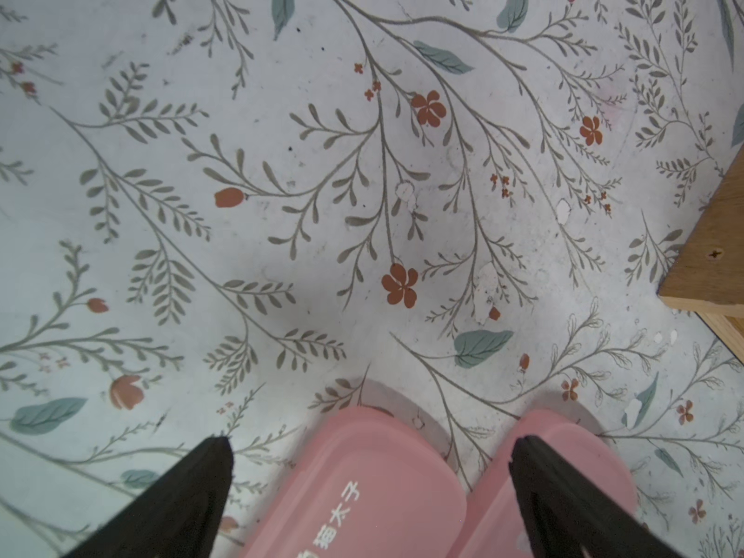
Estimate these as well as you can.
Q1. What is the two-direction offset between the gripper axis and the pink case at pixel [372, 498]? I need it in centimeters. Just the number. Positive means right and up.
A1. -0.3, -4.0

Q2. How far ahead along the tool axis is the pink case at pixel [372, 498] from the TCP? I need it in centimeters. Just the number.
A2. 1.0

